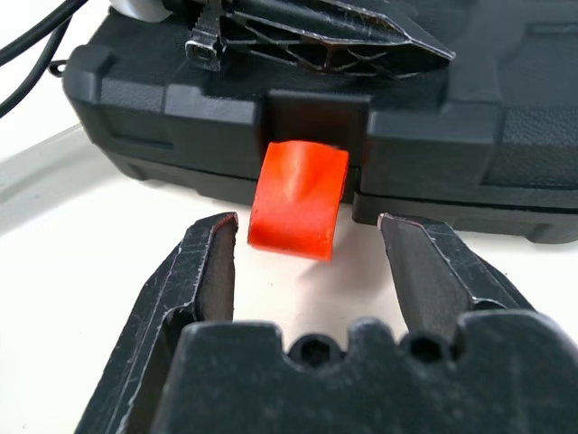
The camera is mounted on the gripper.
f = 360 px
1. 2 in: is the orange latch wider than that? True or false?
False.
